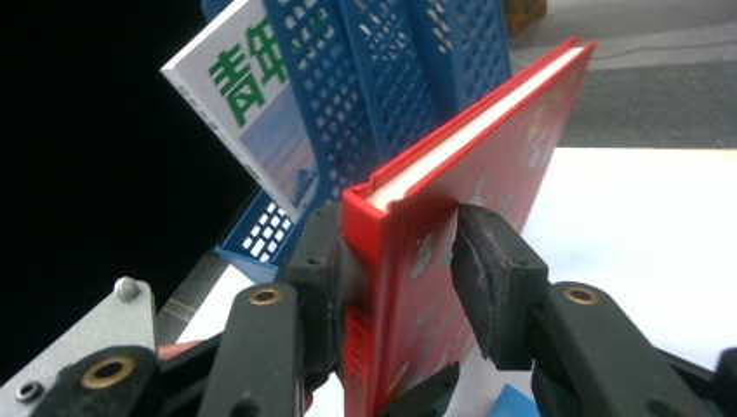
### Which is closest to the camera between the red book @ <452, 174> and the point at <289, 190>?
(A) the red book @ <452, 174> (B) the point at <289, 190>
(A) the red book @ <452, 174>

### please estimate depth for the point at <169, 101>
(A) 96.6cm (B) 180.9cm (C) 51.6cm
(A) 96.6cm

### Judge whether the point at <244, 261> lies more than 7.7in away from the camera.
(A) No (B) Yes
(B) Yes

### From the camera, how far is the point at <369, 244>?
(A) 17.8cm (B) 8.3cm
(B) 8.3cm

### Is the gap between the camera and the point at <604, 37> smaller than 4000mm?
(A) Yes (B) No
(A) Yes

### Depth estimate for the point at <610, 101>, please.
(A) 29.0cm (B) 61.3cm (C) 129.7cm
(C) 129.7cm

